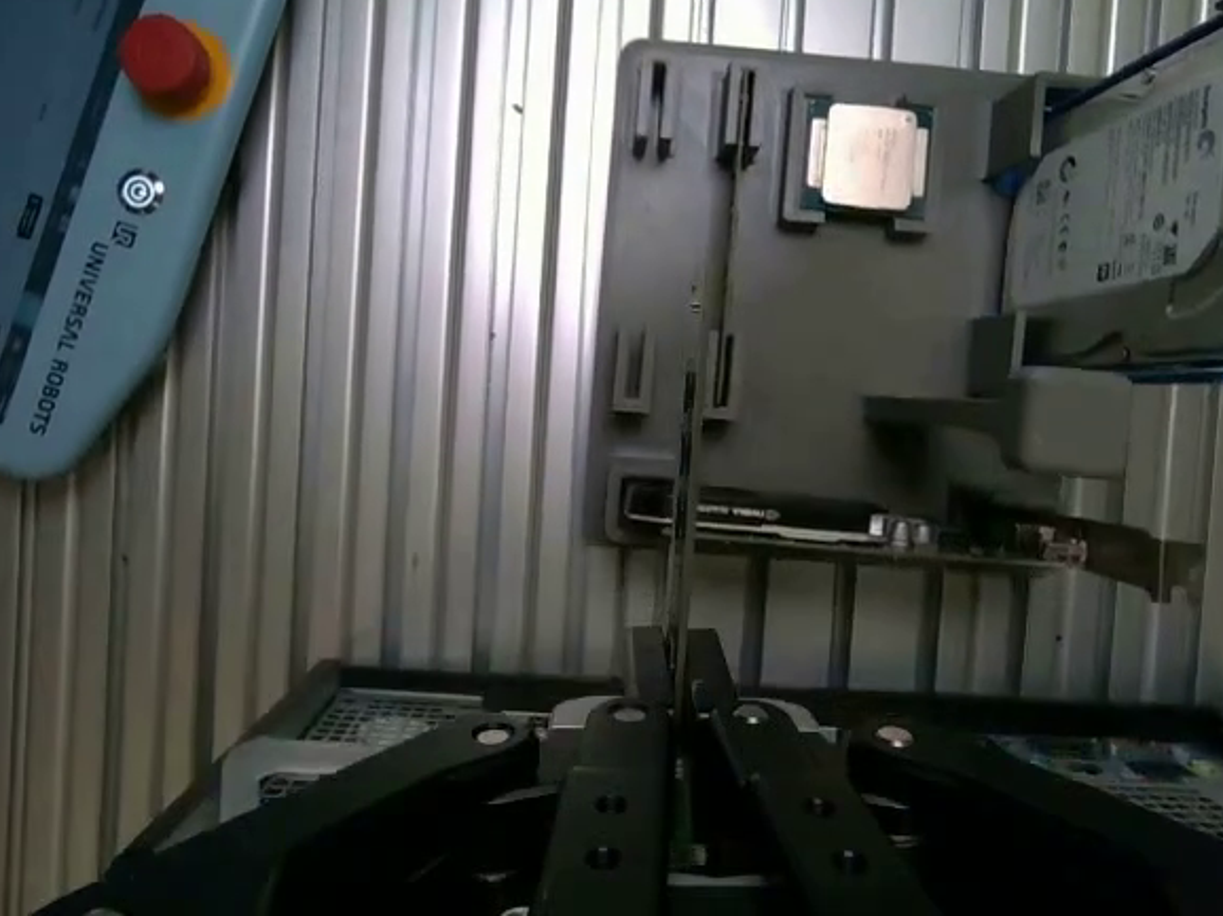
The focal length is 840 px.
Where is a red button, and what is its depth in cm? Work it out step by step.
Position in the image: (163, 58)
Opposite edges: (137, 90), (193, 33)
Span in the image = √((193 − 137)² + (90 − 33)²) = 80 px
True span ≈ 2.9 cm
Distance from the camera = focal length × true span / span in the image = 840 × 2.9 / 80 = 30.4 cm
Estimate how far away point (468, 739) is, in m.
0.102
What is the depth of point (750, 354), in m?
0.359
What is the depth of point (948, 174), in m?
0.358
